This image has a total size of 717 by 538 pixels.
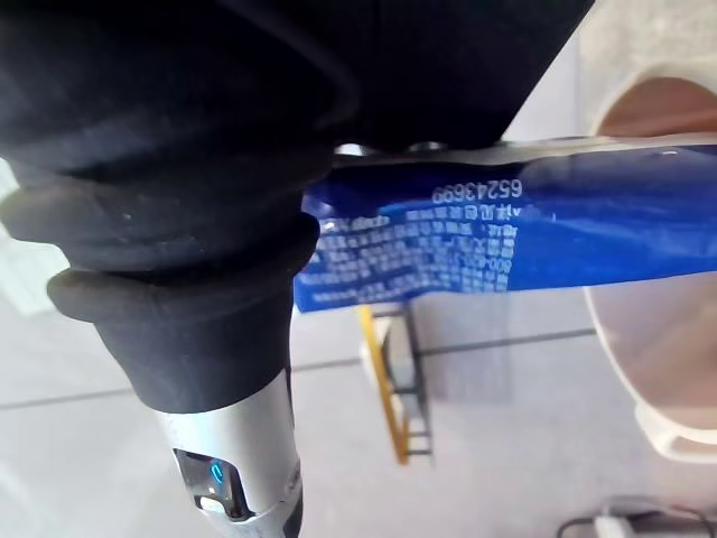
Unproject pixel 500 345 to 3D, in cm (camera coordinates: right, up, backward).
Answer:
(21.7, -9.1, -48.9)

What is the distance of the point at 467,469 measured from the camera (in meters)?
0.630

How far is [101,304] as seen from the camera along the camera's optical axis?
0.179ft

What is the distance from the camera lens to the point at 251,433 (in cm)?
7.5

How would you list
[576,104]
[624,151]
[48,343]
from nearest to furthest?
[624,151], [576,104], [48,343]

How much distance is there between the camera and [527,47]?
0.196ft

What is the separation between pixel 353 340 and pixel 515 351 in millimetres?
238

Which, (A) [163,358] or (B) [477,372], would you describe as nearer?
(A) [163,358]

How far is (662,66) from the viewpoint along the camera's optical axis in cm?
14.3

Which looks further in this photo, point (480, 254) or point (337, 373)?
point (337, 373)

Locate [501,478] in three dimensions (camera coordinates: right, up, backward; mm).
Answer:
(279, -360, -623)

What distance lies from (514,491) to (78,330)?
0.838 m

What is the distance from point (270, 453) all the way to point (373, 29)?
0.086 meters

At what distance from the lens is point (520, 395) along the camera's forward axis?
524mm

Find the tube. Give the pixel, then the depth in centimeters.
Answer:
(504, 240), 9.7 centimeters

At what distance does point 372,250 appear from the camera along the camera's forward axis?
10.6 centimetres

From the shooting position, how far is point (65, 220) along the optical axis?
45 mm

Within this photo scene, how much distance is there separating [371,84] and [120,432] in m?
0.853
